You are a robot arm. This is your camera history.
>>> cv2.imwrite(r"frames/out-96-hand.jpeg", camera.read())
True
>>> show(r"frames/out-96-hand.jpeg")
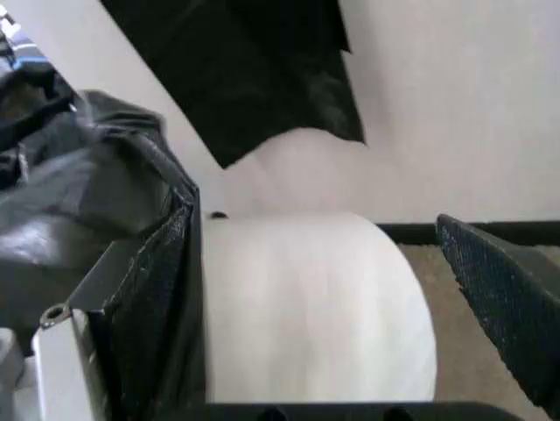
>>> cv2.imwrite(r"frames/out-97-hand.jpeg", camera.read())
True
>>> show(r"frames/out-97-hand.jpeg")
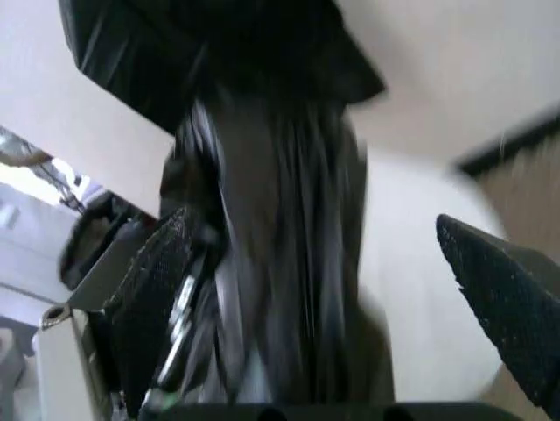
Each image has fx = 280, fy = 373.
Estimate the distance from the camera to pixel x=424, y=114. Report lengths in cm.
~49 cm
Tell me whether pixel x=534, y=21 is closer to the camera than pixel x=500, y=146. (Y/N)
Y
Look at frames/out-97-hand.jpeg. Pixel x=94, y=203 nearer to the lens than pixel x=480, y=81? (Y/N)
N
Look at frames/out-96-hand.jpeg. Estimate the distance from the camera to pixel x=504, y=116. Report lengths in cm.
~39 cm
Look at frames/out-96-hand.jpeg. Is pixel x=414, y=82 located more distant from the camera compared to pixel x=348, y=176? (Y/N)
N
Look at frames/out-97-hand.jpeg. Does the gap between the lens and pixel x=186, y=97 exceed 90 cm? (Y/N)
N
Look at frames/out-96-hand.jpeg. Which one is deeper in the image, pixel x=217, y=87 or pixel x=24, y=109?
Pixel x=24, y=109
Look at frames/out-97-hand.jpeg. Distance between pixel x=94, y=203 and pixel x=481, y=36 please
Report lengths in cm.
~124 cm
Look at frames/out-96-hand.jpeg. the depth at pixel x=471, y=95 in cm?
~38 cm
